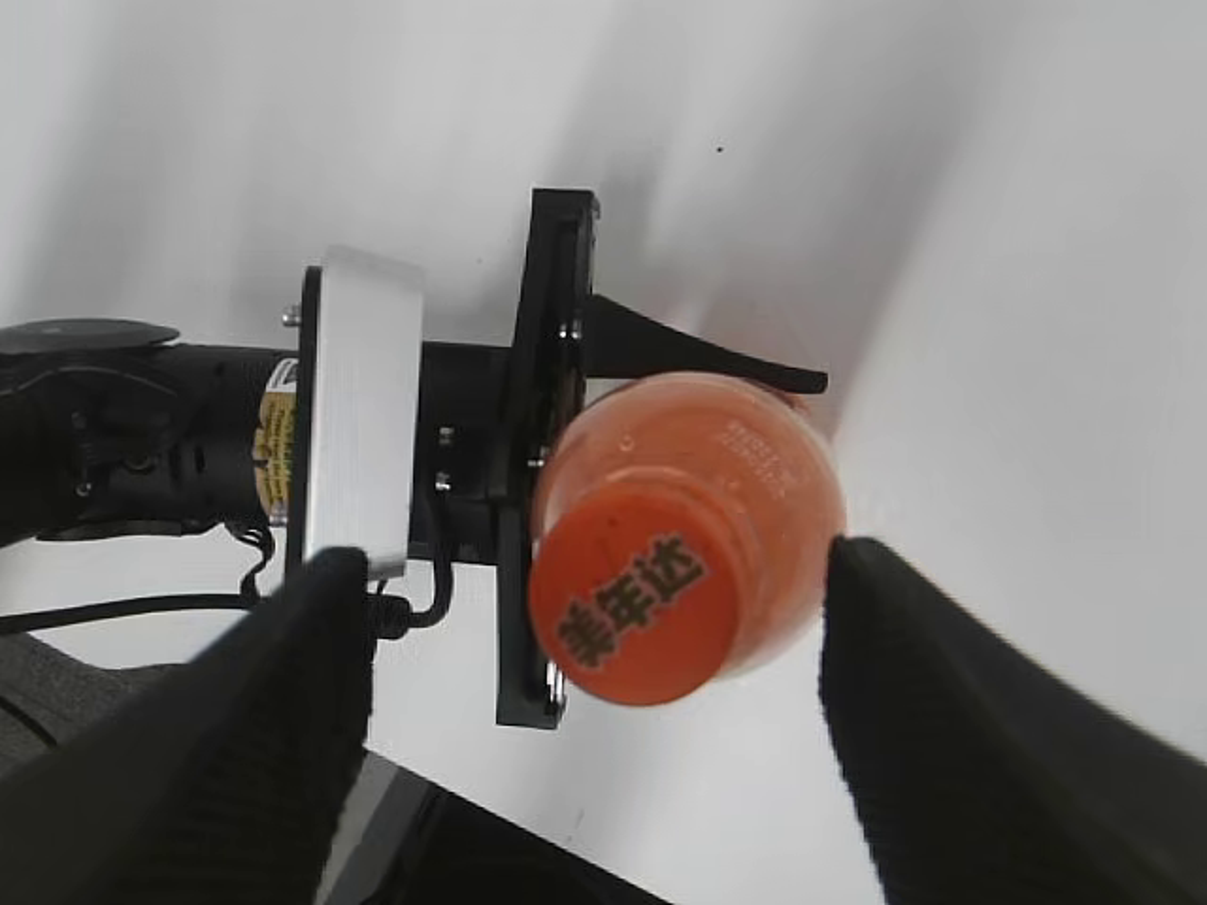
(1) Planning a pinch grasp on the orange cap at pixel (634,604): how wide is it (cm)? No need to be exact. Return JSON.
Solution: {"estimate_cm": 3}
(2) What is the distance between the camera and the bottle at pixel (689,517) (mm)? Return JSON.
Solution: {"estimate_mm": 122}
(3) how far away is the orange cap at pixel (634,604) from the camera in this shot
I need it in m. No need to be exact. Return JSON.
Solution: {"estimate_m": 0.12}
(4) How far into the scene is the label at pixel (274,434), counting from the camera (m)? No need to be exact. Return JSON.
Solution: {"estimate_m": 0.26}
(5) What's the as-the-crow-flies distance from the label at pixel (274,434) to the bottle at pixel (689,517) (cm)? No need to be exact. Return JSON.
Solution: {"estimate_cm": 18}
